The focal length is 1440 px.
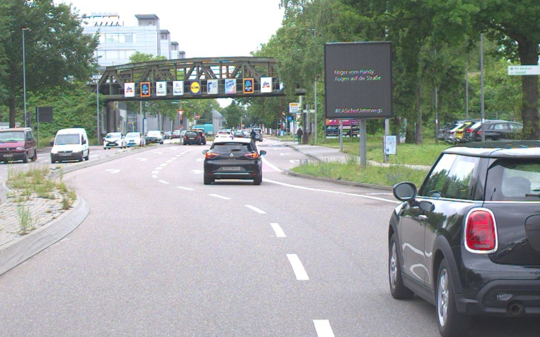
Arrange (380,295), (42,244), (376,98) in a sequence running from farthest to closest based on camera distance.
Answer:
(376,98)
(42,244)
(380,295)

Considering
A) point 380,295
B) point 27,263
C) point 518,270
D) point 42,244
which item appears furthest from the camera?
point 42,244

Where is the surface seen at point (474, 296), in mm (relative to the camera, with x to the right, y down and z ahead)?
(1383, 856, 9703)

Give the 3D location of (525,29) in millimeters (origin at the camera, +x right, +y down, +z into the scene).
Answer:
(8441, -4559, 47355)

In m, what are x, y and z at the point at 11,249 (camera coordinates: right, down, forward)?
(-2.83, 0.88, 15.78)

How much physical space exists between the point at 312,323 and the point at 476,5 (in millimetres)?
31900

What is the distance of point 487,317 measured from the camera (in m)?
9.30

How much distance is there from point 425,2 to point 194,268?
117 feet

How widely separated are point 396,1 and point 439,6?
8.24 ft

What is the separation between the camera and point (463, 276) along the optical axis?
995 centimetres

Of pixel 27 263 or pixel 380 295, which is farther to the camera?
pixel 27 263

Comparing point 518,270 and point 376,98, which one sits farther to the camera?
point 376,98

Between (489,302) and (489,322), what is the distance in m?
0.14

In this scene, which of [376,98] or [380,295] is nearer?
[380,295]

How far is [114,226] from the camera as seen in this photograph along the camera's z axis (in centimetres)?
2216

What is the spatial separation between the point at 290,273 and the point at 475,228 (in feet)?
18.3

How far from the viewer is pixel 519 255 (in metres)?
9.28

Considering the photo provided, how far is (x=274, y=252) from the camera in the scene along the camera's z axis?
17478 mm

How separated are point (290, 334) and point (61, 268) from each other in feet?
17.7

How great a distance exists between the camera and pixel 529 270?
9.27 m

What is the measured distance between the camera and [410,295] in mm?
13059

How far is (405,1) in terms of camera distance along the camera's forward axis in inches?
1737

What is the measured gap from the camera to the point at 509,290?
9.11m
